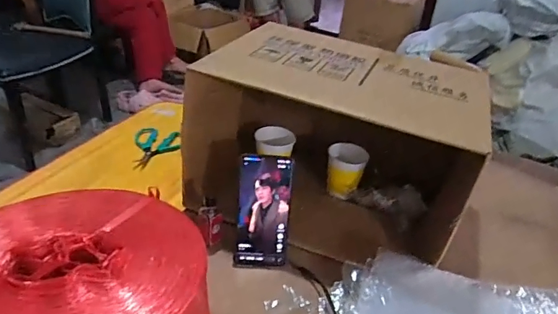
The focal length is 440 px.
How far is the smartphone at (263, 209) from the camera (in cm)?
62.9
